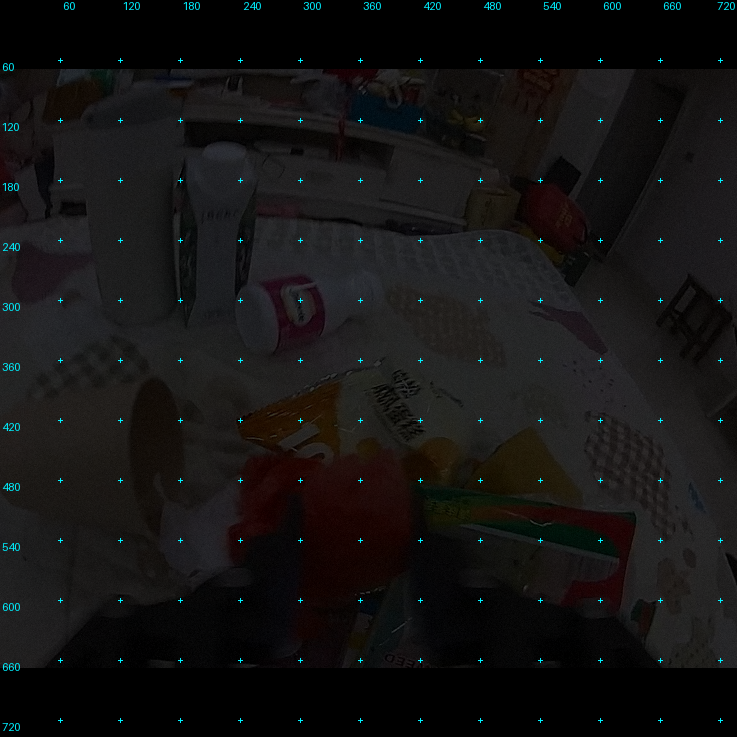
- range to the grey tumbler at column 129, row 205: 20.2 centimetres
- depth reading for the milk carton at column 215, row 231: 23.2 centimetres
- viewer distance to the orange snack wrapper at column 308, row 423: 17.3 centimetres
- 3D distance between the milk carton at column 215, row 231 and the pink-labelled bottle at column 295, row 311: 7.6 centimetres
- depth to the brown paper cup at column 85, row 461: 12.0 centimetres
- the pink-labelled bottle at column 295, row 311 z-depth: 25.3 centimetres
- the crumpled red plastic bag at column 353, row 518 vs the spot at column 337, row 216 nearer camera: the crumpled red plastic bag at column 353, row 518
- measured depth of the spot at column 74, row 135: 107.7 centimetres
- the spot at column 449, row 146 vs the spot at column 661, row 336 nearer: the spot at column 449, row 146
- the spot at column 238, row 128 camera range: 142.7 centimetres
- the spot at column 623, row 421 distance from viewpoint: 33.5 centimetres
